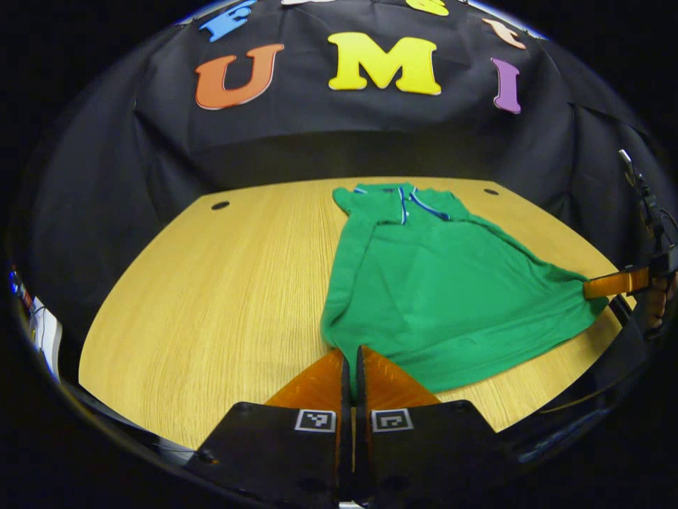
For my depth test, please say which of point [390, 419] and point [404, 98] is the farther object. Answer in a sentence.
Between point [390, 419] and point [404, 98], the greater distance from the camera belongs to point [404, 98].

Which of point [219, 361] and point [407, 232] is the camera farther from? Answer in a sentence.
Given point [219, 361] and point [407, 232], the farther one from the lens is point [407, 232].

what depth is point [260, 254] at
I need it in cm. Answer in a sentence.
From where the picture was taken, point [260, 254] is about 33.4 cm away.

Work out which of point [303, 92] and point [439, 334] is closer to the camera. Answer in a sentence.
In the comparison between point [303, 92] and point [439, 334], the closer to the camera is point [439, 334].

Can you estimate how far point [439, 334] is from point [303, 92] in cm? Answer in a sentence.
distance from point [303, 92] to point [439, 334] is roughly 69.0 cm

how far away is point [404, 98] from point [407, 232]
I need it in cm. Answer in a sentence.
A straight line from point [407, 232] to point [404, 98] would be 48.0 cm long.

